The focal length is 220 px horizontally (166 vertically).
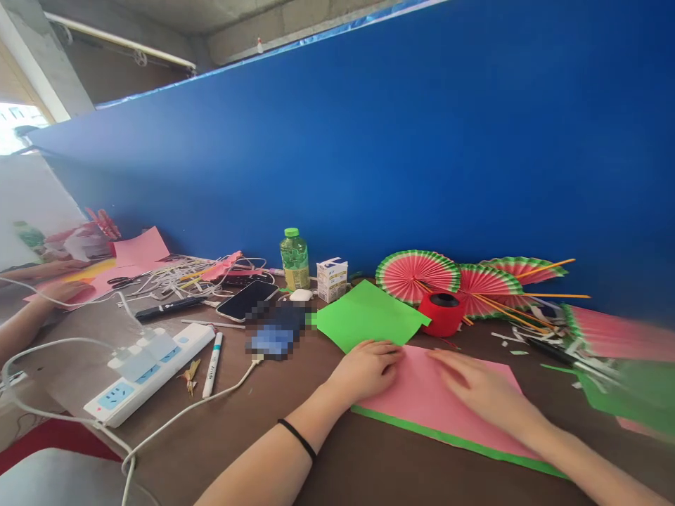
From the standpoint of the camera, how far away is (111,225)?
64.9 centimetres

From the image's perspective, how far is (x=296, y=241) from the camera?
0.487 metres

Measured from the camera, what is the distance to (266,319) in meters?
0.452

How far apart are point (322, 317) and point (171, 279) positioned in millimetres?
478

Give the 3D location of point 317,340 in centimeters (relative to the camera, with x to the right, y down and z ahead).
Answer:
(-4.0, 21.9, 41.6)

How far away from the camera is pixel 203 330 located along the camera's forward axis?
0.381 m

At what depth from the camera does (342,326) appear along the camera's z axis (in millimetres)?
424

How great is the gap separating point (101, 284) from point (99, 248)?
1.053 feet

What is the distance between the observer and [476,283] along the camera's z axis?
1.461ft

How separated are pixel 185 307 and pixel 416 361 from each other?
1.606 ft

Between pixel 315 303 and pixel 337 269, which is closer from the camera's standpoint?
pixel 337 269

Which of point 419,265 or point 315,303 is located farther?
point 315,303

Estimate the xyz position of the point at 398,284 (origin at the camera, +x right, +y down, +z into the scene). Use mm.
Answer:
(120, 87, 486)

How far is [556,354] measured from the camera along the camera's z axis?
0.408 m

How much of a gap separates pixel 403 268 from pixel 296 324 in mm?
265

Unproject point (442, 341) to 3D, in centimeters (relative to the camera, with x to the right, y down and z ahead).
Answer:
(17.6, 20.4, 42.4)

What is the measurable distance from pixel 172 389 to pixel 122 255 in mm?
691

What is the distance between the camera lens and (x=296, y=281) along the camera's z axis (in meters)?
0.531

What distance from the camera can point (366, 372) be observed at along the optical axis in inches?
12.34

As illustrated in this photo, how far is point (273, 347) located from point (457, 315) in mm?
322
